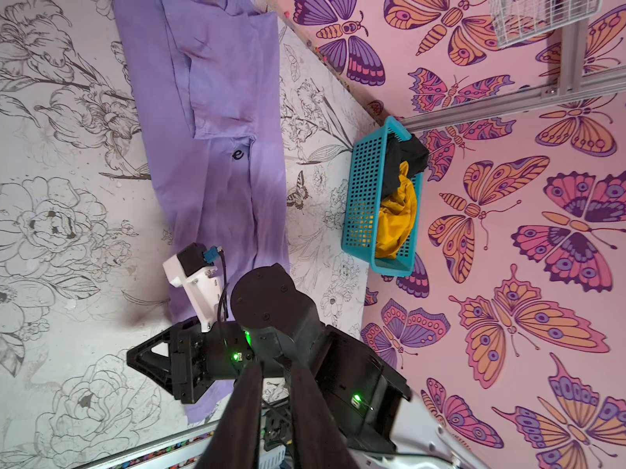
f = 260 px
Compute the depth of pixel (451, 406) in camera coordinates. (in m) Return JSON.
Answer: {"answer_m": 0.703}
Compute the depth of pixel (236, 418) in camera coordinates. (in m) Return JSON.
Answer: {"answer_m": 0.069}
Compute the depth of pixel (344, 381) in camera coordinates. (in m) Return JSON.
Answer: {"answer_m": 0.223}
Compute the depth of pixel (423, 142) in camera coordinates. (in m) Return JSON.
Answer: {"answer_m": 0.841}
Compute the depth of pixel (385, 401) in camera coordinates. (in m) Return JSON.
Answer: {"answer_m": 0.230}
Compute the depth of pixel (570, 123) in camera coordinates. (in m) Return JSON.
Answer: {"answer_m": 0.657}
